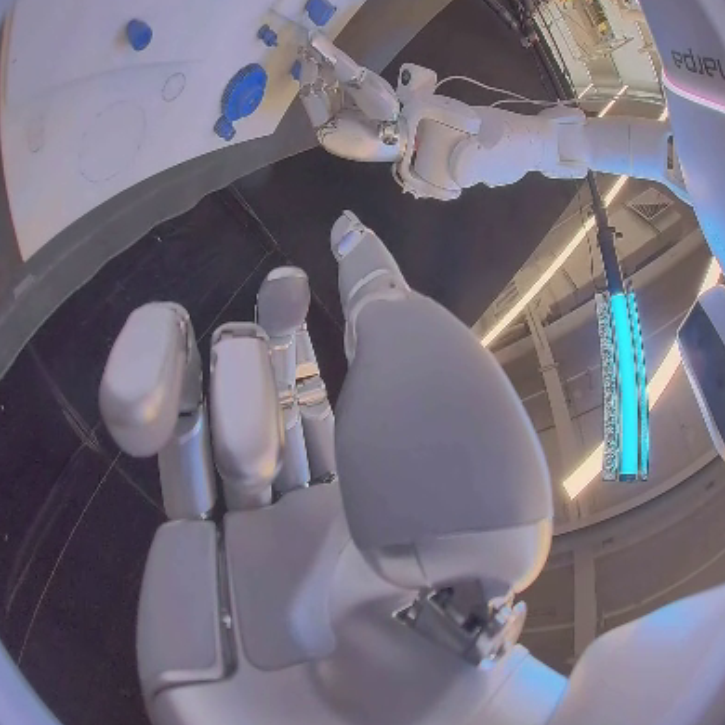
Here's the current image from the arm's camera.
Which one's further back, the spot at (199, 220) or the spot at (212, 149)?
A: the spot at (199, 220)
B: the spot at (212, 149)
A
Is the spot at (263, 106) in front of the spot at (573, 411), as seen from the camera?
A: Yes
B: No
A
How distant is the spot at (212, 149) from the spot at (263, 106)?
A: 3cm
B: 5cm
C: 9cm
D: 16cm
C
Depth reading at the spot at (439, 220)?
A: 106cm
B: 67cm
A
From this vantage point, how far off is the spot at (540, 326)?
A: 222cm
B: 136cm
A
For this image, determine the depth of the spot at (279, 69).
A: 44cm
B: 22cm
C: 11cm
B
